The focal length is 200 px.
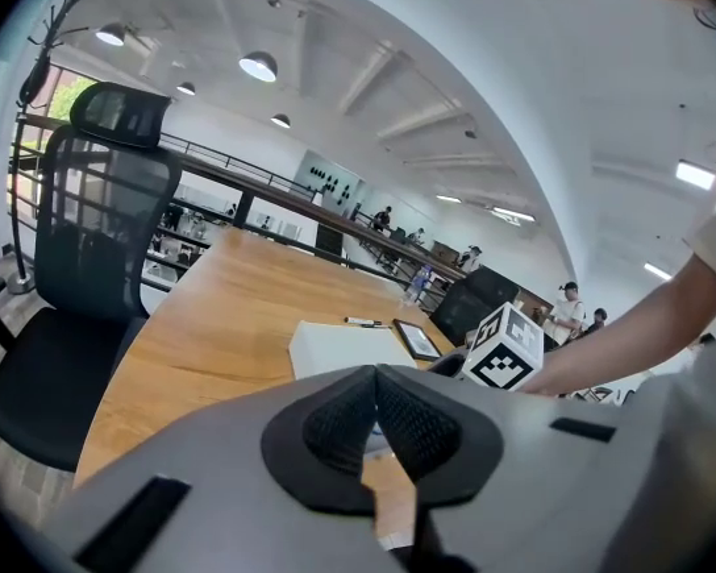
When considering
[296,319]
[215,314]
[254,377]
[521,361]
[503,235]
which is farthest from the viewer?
[503,235]

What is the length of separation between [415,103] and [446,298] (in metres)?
4.709

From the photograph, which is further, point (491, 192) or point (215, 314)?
point (491, 192)

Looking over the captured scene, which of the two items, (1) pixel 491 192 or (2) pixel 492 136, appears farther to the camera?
(1) pixel 491 192

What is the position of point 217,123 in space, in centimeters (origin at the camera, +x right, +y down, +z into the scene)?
(-429.9, -470.3, 413.4)

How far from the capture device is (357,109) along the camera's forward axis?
4544mm

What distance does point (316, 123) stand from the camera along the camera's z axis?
15.960 feet

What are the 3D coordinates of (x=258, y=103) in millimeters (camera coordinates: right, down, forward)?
(-3007, -5166, 4082)

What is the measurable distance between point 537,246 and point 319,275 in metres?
6.362

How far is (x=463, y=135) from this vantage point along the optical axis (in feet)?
10.772

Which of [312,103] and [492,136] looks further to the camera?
[312,103]

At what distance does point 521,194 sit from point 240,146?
26.565 ft

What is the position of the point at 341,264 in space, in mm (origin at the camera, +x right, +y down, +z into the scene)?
(-106, -142, 1249)

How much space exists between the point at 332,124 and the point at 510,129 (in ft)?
19.176

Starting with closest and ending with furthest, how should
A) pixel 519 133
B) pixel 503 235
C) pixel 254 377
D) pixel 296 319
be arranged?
1. pixel 254 377
2. pixel 296 319
3. pixel 519 133
4. pixel 503 235

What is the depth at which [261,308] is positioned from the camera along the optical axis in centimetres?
49.3

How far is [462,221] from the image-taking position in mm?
6012

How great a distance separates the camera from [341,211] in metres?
6.799

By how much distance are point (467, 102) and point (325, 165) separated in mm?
6066

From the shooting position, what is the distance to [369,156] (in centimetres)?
581.0

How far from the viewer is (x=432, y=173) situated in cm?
562.6

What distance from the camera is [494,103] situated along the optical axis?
87.0 cm

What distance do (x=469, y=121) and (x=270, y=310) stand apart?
460.7 centimetres
